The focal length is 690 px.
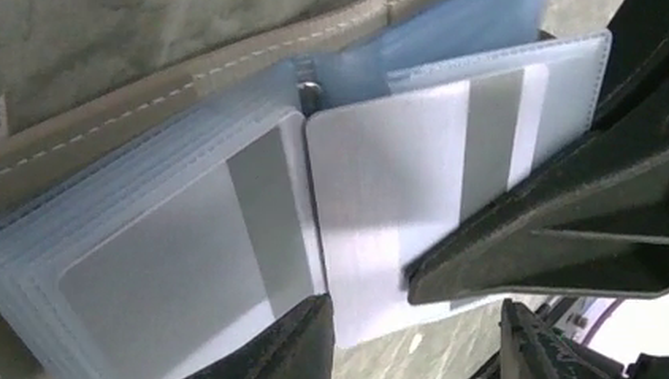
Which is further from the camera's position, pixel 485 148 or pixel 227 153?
pixel 485 148

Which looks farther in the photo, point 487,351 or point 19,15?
point 487,351

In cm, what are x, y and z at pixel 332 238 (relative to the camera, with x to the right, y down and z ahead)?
(0.0, 1.2, 16.4)

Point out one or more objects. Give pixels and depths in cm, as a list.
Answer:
- striped card (439, 189): 16.2 cm

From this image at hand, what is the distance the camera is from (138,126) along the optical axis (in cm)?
14.8

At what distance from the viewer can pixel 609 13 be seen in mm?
373

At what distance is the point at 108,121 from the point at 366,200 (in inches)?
2.19

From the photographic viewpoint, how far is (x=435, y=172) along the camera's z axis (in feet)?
0.517

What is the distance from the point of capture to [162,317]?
140mm

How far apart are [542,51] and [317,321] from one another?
0.074m

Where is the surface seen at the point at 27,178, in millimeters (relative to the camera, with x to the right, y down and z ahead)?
(-54, -2, 133)

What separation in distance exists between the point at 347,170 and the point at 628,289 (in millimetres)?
96

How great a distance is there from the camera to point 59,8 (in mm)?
127

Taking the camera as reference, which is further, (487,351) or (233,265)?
(487,351)

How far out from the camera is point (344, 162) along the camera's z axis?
0.149 m

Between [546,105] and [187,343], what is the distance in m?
0.095

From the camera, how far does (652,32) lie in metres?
0.158

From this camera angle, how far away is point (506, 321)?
0.407ft
